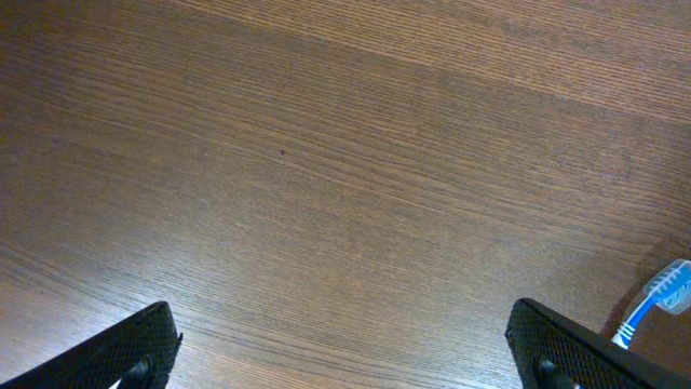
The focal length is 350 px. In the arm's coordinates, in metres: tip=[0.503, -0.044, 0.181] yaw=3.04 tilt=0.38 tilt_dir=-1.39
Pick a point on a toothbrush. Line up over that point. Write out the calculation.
Toothbrush: pixel (667, 287)
Where the gripper would land: (370, 216)
Offset right in the picture ≈ 0.216 m
Offset up in the picture ≈ -0.043 m
Picture right, in the arm's axes = (cos(yaw), sin(yaw)) = (cos(3.04), sin(3.04)) = (-0.995, 0.101)
Picture up, in the arm's axes = (-sin(yaw), cos(yaw)) = (-0.101, -0.995)
Move = offset right * picture right + offset up * picture up = 0.216 * (-0.995, 0.101) + (-0.043) * (-0.101, -0.995) = (-0.211, 0.065) m
Target = tip + move = (0.503, -0.044) + (-0.211, 0.065) = (0.292, 0.021) m
Length of the move = sqrt((-0.211)^2 + 0.065^2) = 0.221 m
Lined up before the move (within 0.02 m)? 0.221 >= 0.02, so no
